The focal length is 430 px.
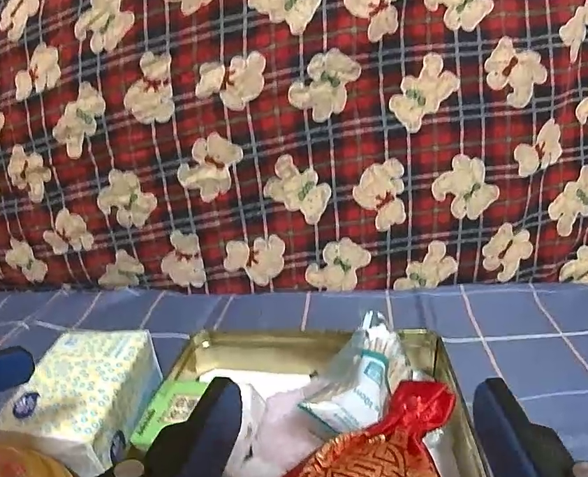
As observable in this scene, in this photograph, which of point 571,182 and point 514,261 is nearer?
point 571,182

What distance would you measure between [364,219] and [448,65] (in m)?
0.197

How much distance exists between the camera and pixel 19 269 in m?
0.531

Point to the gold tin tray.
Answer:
(461,406)

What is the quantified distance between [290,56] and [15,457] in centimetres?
41.6

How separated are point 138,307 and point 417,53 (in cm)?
42.3

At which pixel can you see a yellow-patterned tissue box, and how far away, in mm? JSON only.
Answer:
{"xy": [85, 406], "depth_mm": 244}

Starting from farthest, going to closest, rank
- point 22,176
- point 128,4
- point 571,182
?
point 22,176 > point 571,182 > point 128,4

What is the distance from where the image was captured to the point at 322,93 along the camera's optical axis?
0.427m

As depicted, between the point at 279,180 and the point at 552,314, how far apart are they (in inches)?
13.34

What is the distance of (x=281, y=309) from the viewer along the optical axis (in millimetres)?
466

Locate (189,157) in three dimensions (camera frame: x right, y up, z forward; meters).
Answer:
(-0.116, 0.089, 0.457)

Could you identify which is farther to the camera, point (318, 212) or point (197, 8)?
point (318, 212)

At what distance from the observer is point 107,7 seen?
15.39 inches

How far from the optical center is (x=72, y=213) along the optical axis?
1.598ft

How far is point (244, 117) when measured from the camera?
43.8 cm

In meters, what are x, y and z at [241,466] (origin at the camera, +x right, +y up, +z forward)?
(-0.030, -0.115, 0.197)

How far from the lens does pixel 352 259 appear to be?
49.9cm

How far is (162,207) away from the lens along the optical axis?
482 mm
